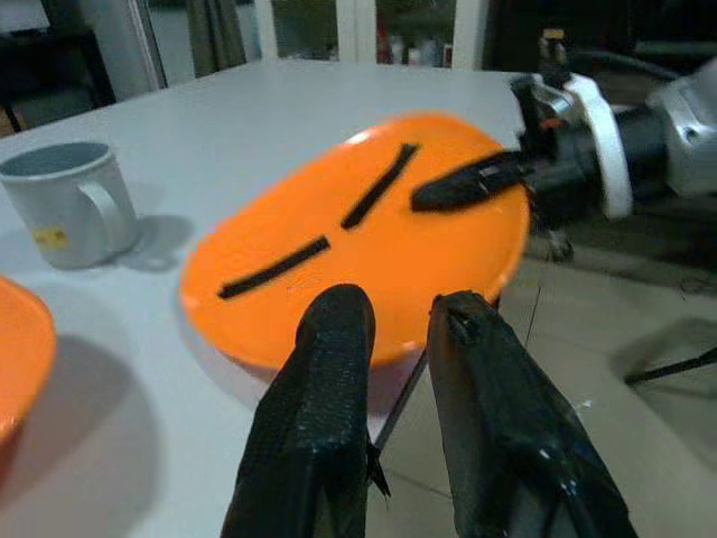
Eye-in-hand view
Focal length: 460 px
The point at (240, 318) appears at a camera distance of 25.9cm.
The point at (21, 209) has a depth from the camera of 31.7cm.
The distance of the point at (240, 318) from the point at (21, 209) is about 19.3cm.
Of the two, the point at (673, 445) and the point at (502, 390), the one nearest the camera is the point at (502, 390).
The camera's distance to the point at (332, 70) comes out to 91.3cm.
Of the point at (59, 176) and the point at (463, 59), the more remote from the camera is the point at (463, 59).
